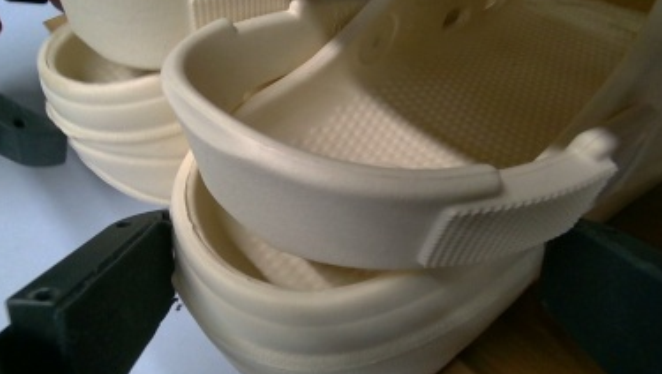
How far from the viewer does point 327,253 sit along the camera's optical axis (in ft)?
0.21

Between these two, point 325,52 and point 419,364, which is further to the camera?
point 325,52

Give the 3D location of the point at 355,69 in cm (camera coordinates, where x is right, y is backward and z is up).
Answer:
(0.9, -14.5, 4.4)

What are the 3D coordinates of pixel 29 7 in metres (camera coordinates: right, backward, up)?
(-0.240, -0.298, 0.143)

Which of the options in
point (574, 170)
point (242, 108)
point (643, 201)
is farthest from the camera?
point (643, 201)

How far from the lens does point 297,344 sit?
0.239ft

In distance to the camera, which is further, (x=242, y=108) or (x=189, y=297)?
(x=242, y=108)

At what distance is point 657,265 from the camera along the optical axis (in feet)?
0.22

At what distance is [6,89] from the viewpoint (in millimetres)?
232

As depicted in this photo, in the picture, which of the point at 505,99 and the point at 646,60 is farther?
the point at 505,99

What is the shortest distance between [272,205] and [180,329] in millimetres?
96

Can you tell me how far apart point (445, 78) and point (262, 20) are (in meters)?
0.09

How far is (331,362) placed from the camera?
2.96 inches

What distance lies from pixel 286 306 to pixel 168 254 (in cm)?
3.4

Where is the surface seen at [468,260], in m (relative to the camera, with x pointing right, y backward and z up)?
(0.023, -0.064, -0.012)

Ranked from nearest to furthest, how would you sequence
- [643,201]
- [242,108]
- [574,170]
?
[574,170] → [242,108] → [643,201]

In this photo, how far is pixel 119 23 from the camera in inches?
4.93

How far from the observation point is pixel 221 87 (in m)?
0.10

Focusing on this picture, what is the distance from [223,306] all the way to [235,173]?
0.03 m

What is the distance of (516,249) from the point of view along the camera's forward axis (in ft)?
0.22

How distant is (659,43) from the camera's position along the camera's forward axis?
0.236ft

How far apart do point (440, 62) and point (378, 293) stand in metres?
0.13

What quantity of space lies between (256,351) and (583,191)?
0.215 feet
